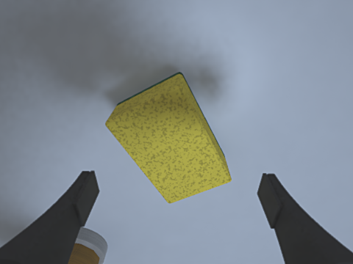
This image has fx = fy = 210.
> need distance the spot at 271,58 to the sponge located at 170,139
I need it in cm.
11.3 cm
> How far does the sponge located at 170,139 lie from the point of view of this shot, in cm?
17.6 cm
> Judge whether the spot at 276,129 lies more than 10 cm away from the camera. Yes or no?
yes
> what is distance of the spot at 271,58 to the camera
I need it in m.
0.180 m
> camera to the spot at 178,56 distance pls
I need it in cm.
18.1 cm
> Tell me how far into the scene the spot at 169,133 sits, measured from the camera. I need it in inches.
6.8 in
